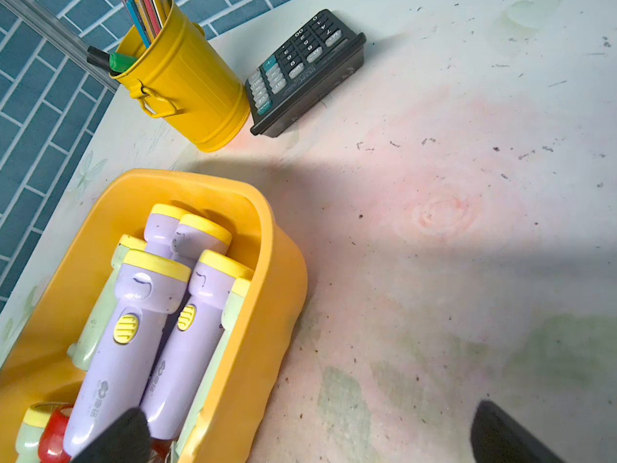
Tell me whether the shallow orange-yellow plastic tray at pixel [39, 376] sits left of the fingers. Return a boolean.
true
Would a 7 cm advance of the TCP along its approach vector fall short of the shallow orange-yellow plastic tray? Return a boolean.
true
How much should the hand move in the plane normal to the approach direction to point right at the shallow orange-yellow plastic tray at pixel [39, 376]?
22.5 cm to the left and 14.0 cm down
